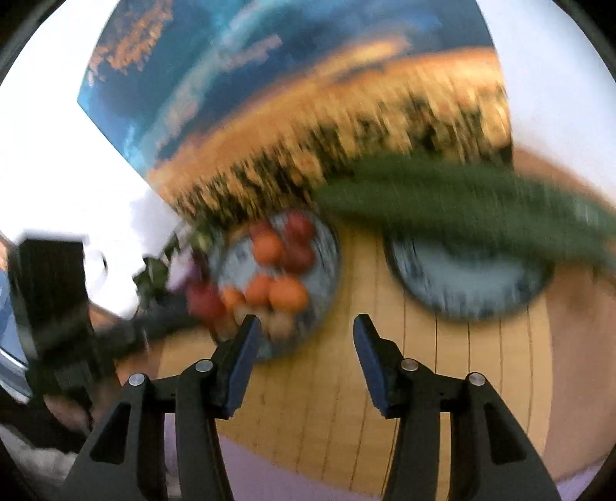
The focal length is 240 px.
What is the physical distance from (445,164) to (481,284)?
0.295ft

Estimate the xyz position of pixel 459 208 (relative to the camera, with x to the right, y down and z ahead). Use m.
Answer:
(0.095, -0.031, 0.125)

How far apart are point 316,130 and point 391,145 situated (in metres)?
0.074

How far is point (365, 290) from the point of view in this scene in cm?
19.0

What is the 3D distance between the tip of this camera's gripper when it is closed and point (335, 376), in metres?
0.067

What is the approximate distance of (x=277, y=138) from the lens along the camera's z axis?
0.737ft

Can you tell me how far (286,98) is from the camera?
0.605ft

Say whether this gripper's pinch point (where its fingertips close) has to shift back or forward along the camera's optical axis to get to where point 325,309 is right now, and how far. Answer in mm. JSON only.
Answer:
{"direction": "forward", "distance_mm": 50}

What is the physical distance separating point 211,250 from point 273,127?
0.715ft

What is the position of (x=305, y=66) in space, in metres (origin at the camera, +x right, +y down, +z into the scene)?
(-0.003, -0.164, 0.154)

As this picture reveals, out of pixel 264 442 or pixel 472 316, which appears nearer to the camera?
pixel 472 316

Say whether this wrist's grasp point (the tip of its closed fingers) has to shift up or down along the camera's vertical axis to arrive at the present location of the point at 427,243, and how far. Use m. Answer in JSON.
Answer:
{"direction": "up", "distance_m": 0.049}

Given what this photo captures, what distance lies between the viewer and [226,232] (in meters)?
0.376

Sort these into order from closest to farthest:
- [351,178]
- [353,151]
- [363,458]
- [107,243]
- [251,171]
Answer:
[363,458]
[351,178]
[353,151]
[251,171]
[107,243]

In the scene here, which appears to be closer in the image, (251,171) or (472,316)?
(472,316)

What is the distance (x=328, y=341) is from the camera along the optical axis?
0.184 m

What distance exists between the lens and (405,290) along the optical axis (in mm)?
170

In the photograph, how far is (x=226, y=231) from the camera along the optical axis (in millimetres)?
377

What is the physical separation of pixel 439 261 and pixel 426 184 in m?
0.059

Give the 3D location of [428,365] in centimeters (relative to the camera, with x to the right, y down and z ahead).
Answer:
(8.0, 7.1, 13.2)

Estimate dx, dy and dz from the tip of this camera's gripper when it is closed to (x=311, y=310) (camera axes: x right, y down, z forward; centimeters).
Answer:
(0.1, 0.8, 6.7)

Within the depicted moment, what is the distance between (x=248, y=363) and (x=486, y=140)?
257mm

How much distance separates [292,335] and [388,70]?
23.4 centimetres

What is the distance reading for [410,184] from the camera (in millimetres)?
153

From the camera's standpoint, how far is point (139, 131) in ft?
0.770

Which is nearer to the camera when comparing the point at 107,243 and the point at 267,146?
the point at 267,146

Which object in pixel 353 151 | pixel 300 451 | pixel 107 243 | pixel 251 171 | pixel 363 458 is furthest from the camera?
pixel 107 243
